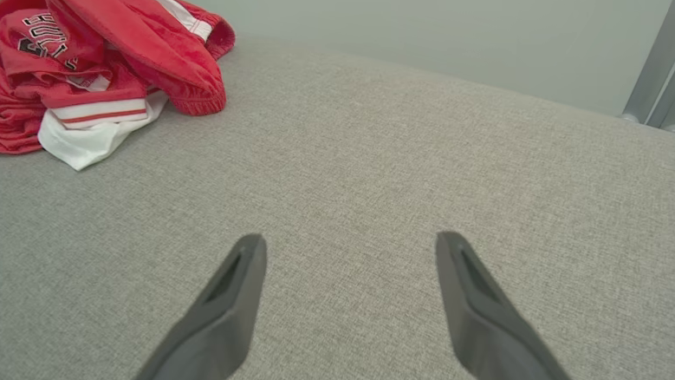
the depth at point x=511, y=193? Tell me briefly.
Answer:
Depth: 11.3 in.
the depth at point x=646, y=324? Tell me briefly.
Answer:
Depth: 8.2 in.
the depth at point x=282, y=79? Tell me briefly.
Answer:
Depth: 17.0 in.
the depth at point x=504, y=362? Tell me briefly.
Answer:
Depth: 2.9 in.
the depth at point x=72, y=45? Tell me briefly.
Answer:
Depth: 13.0 in.
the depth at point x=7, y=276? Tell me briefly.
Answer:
Depth: 10.2 in.
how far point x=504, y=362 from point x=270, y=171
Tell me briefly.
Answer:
Straight line: 10.0 in.
